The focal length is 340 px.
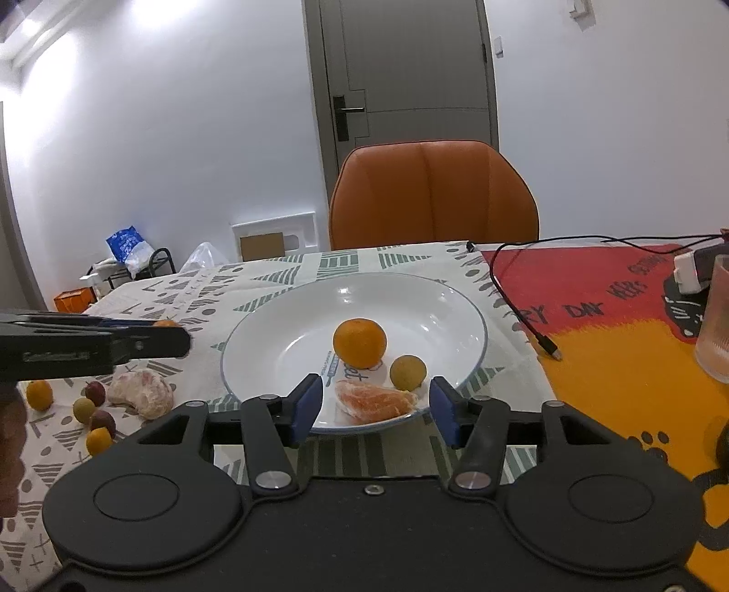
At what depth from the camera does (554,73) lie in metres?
0.85

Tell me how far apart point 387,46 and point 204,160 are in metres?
1.10

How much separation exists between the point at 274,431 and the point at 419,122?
1696mm

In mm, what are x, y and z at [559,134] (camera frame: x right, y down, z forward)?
(643, -580, 949)

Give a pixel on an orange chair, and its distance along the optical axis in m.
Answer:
(432, 196), 0.766 m

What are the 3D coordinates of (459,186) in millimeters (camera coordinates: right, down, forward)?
(199, -268, 747)

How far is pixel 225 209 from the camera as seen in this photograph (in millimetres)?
1672

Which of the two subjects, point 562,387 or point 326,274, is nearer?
point 562,387

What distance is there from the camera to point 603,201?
0.80 meters

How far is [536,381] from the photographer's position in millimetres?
221

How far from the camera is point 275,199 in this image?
65.38 inches

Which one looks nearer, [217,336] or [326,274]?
[217,336]

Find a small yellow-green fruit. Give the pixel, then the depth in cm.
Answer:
(408, 372), 23.4 cm

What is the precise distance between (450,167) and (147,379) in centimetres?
73.4

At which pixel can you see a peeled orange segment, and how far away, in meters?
[376, 401], 0.190 meters

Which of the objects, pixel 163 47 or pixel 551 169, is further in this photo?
pixel 163 47

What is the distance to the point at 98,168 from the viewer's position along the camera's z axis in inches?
58.30

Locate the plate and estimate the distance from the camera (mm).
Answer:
(255, 346), 278 mm

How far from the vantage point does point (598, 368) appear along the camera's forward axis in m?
0.24

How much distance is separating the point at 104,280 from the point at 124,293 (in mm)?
1698

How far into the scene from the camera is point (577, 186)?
92.8 cm
